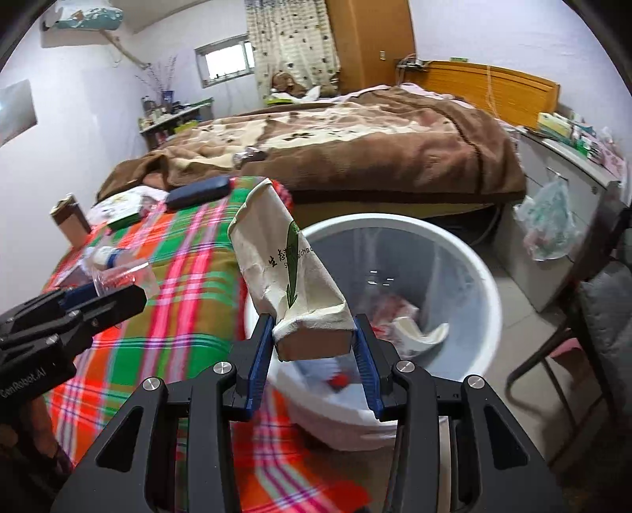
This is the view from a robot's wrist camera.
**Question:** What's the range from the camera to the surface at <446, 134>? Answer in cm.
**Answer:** 65.0

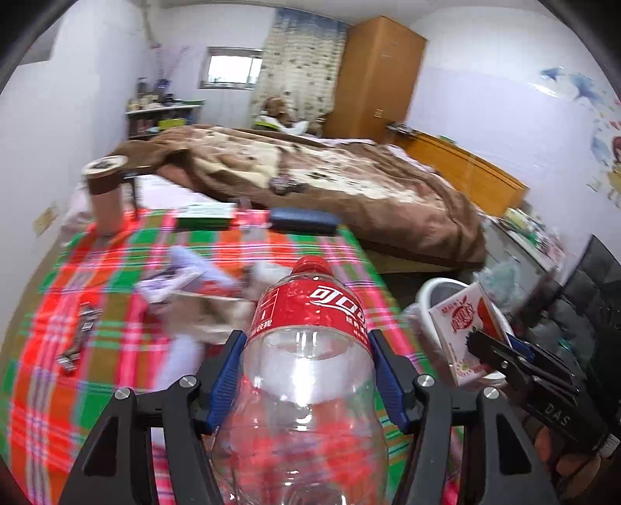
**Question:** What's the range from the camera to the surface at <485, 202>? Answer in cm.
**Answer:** 114.7

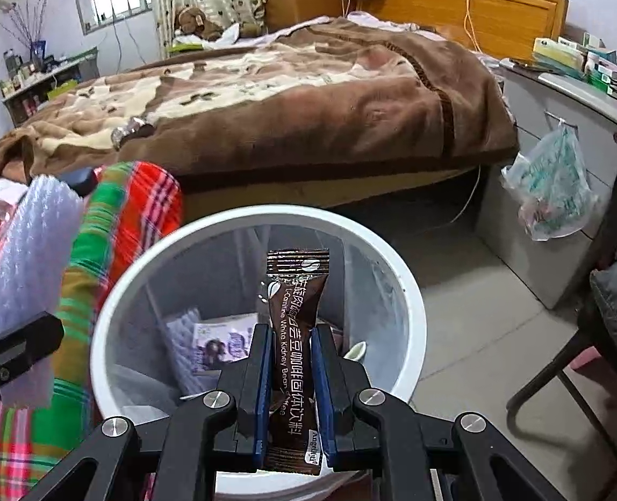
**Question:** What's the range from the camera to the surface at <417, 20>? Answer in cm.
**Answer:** 125.5

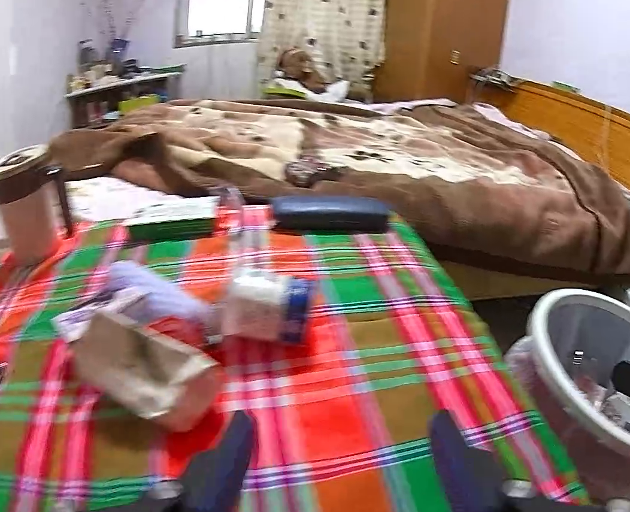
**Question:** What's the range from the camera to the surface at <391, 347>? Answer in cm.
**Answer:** 26.7

